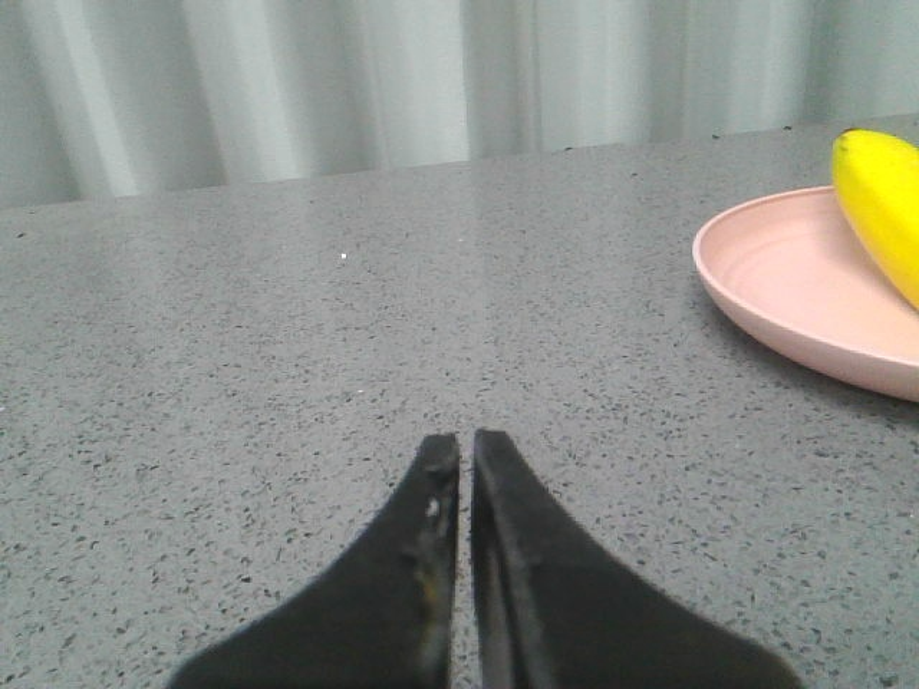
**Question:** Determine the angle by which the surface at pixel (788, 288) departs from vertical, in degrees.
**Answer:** 89°.

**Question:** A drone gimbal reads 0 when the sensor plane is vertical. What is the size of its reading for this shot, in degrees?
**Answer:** 28°.

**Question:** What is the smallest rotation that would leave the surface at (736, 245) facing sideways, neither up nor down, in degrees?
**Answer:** 35°.

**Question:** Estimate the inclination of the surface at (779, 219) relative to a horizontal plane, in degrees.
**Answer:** 59°.

